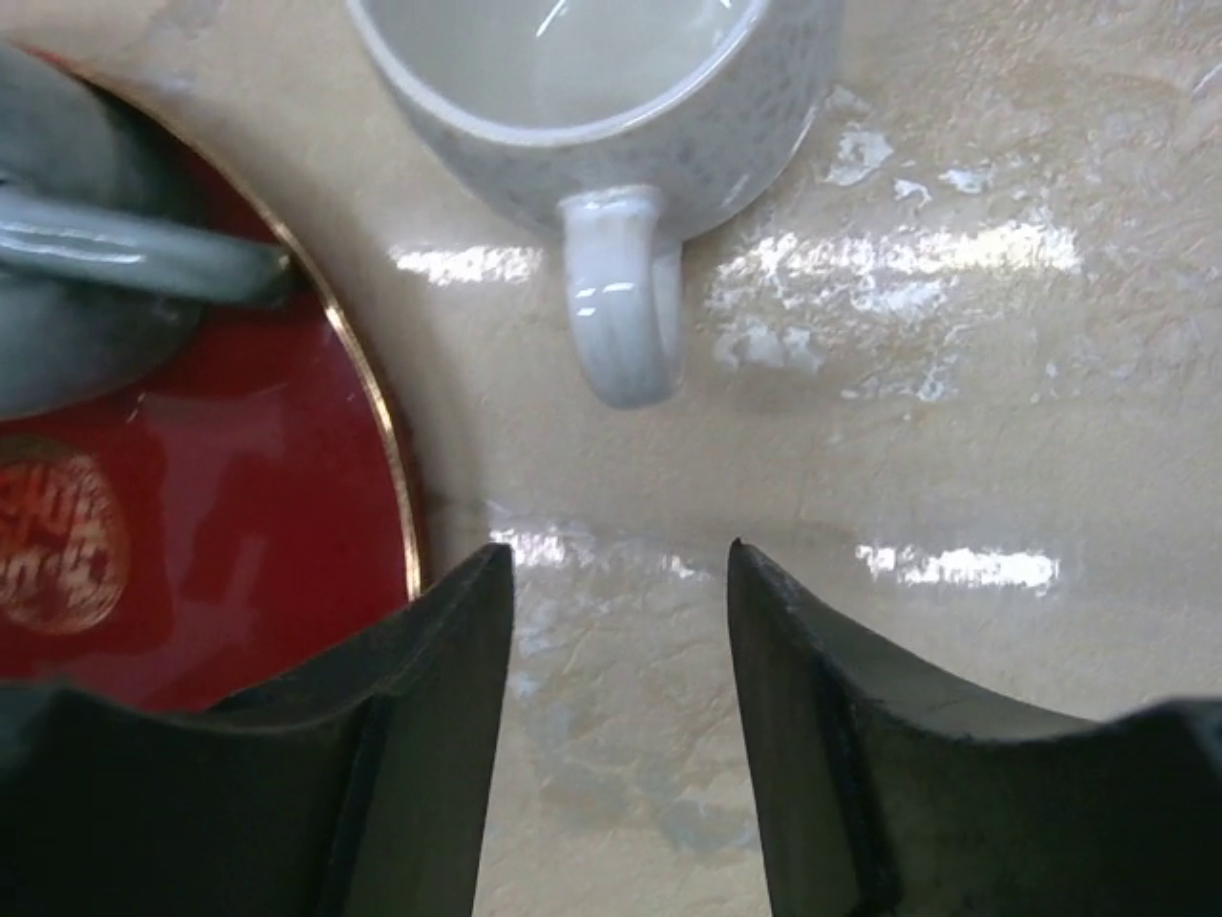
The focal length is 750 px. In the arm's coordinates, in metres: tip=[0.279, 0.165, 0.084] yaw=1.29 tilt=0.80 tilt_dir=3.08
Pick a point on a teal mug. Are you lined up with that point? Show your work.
Teal mug: pixel (111, 268)
Spot straight below the gripper: (672, 509)
Gap right in the picture ~ -0.112 m
Gap up in the picture ~ 0.059 m
Picture right, in the arm's axes = (cos(yaw), sin(yaw)) = (cos(1.29), sin(1.29)) = (0.277, 0.961)
Picture up, in the arm's axes = (-sin(yaw), cos(yaw)) = (-0.961, 0.277)
Move = gap right * picture right + gap up * picture up = -0.112 * (0.277, 0.961) + 0.059 * (-0.961, 0.277) = (-0.088, -0.091) m
New position = tip + move = (0.279, 0.165) + (-0.088, -0.091) = (0.191, 0.074) m
Length of the move = sqrt((-0.088)**2 + (-0.091)**2) = 0.127 m
Lined up (within 0.02 m)? 0.127 >= 0.02, so no
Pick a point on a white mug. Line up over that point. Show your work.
White mug: pixel (617, 125)
Spot straight below the gripper: (672, 509)
Gap right in the picture ~ 0.004 m
Gap up in the picture ~ 0.075 m
Picture right, in the arm's axes = (cos(yaw), sin(yaw)) = (cos(1.29), sin(1.29)) = (0.277, 0.961)
Picture up, in the arm's axes = (-sin(yaw), cos(yaw)) = (-0.961, 0.277)
Move = gap right * picture right + gap up * picture up = 0.004 * (0.277, 0.961) + 0.075 * (-0.961, 0.277) = (-0.071, 0.025) m
New position = tip + move = (0.279, 0.165) + (-0.071, 0.025) = (0.208, 0.190) m
Length of the move = sqrt((-0.071)**2 + 0.025**2) = 0.075 m
Already lined up (within 0.02 m)? 0.075 >= 0.02, so no
